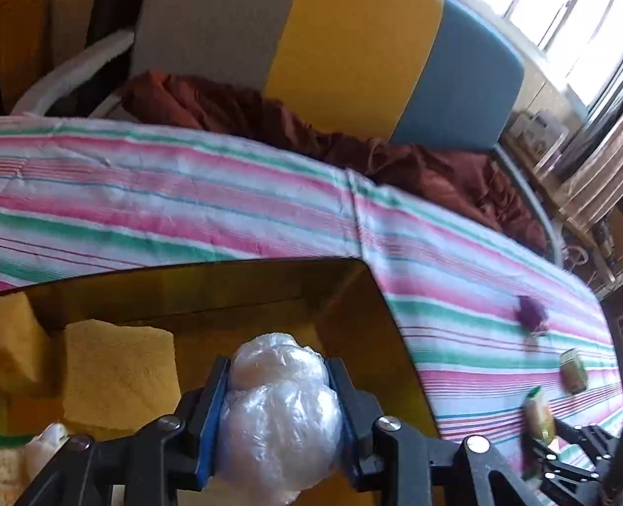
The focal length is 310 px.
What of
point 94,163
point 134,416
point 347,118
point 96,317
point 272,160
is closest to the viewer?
point 134,416

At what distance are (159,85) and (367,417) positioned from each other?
1.310 ft

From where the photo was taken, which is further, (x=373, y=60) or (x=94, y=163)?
(x=373, y=60)

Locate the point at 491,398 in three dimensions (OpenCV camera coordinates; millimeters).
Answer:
(175, 130, 228)

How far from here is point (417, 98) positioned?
740mm

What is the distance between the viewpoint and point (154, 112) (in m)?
0.301

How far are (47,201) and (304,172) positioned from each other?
24.8cm

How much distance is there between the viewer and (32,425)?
0.097 m

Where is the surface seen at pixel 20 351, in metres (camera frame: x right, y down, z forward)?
(-0.138, 0.043, 0.089)

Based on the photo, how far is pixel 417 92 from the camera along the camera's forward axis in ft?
2.390

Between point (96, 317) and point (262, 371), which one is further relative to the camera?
point (96, 317)

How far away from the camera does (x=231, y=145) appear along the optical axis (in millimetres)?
296

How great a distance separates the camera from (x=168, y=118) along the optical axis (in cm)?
30.6

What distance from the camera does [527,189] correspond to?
75.0cm

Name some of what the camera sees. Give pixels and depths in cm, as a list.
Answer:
- gold box (165, 280): 14.4 cm
- sponges (118, 373): 11.3 cm

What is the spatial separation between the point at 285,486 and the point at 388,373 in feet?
0.374

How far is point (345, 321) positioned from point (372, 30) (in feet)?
2.461

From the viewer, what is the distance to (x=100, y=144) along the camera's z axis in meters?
0.239
